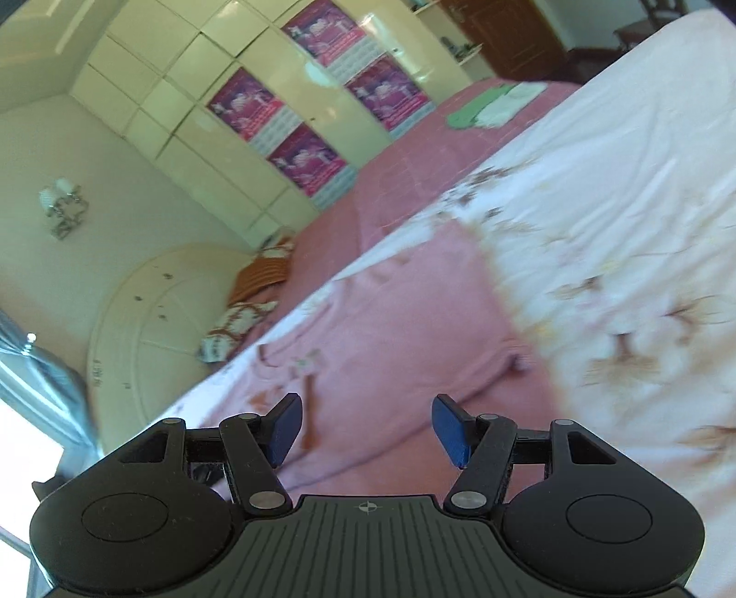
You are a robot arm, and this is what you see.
### Of the surface at 155,94 and the surface at 539,150, which lies nearer to the camera?
The surface at 539,150

### Checking: how far is the surface at 165,86 from my camera right now? No need to be exact.
Approximately 1.7 m

### I'd like the distance from the camera to the surface at 240,191. No need to be exact.
Approximately 2.3 m

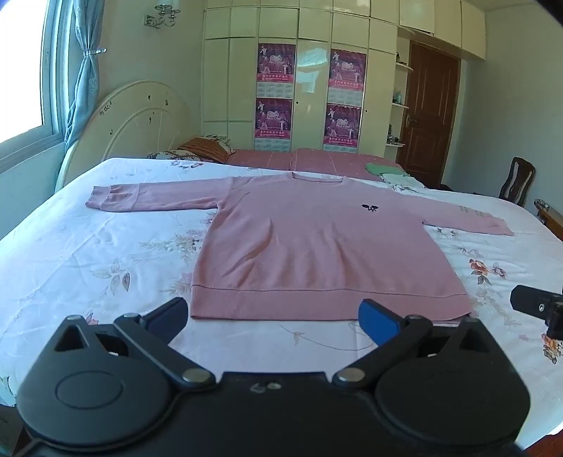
### Of the surface at 432,154 and the surface at 139,46, which lies nearer to the camera?
The surface at 139,46

### Checking: how far is the surface at 353,27 from my camera right now? No need to be exact.
Approximately 1.9 m

### I'd like the distance from the camera to the surface at 409,139. No need to be exact.
Approximately 2.9 m

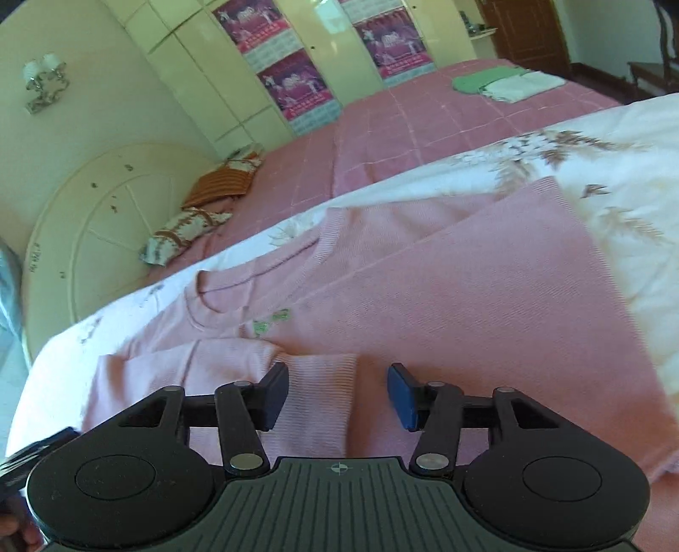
### Of the surface at 181,192 and the surface at 274,319, which lies nearer to the camera?
The surface at 274,319

### Checking: how far is the surface at 326,44 from my camera right now? No need to be exact.
Approximately 1.6 m

### I'd like the distance from the camera to the surface at 443,71. No need to be exact.
Approximately 1.3 m

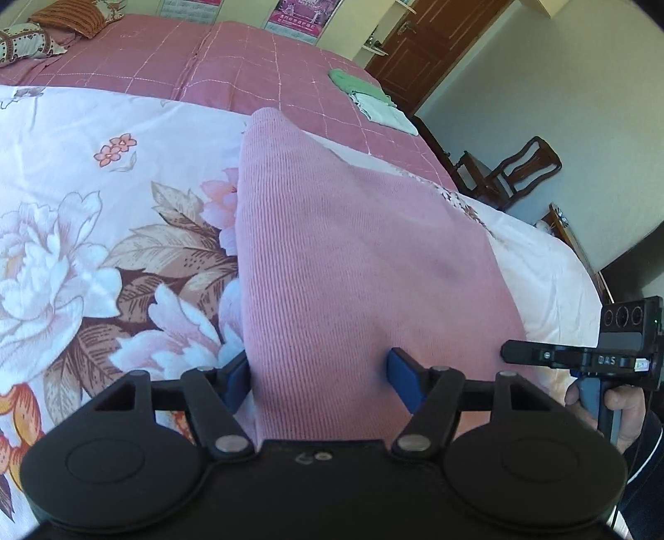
### Of the surface at 577,230 and the surface at 221,350, which lies nearer to the camera?
The surface at 221,350

### Checking: how far is the surface at 448,268 from my camera right now? No need to be exact.
Approximately 0.2 m

